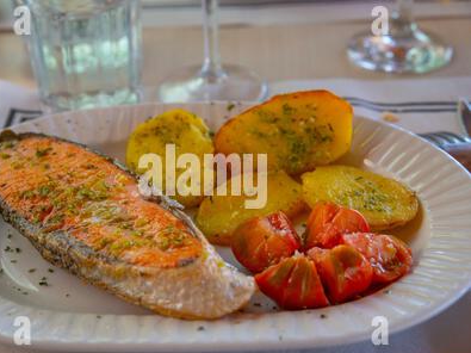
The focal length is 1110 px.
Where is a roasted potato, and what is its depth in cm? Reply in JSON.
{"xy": [291, 130], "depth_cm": 62.2}
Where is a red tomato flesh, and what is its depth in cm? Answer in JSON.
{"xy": [293, 284], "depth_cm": 51.6}
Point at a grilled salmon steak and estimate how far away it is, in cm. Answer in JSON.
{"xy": [111, 229], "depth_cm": 53.2}
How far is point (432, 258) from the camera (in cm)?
53.7
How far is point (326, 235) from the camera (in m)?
0.55
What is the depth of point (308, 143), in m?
0.62
